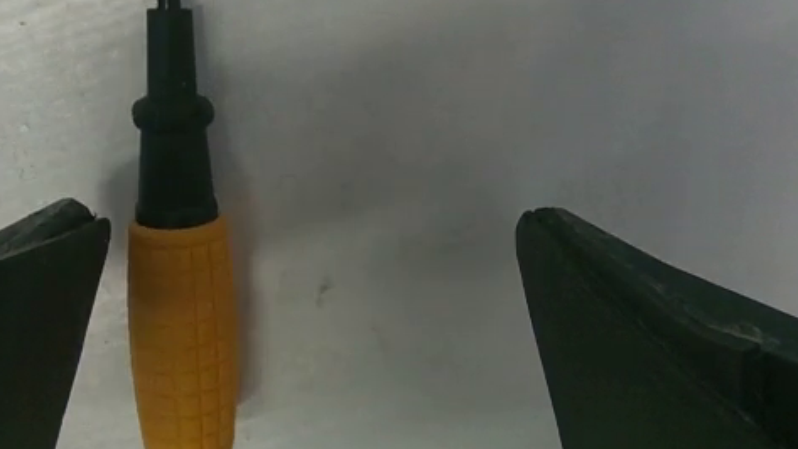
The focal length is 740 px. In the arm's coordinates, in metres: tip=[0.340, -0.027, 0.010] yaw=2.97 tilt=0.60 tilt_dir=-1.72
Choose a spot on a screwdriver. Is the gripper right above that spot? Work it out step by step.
Screwdriver: at (181, 264)
Where the gripper would land: (308, 198)
Error right in the image ~ -0.024 m
Error up in the image ~ -0.007 m
Image right, in the arm's axes = (cos(yaw), sin(yaw)) = (cos(2.97), sin(2.97)) = (-0.985, 0.171)
Image up, in the arm's axes = (-sin(yaw), cos(yaw)) = (-0.171, -0.985)
Move = error right * image right + error up * image up = -0.024 * (-0.985, 0.171) + (-0.007) * (-0.171, -0.985) = (0.025, 0.003) m
Goal = tip + move = (0.340, -0.027) + (0.025, 0.003) = (0.365, -0.024) m
Distance to move = sqrt(0.025**2 + 0.003**2) = 0.025 m
Lined up (within 0.02 m)? 0.025 >= 0.02, so no
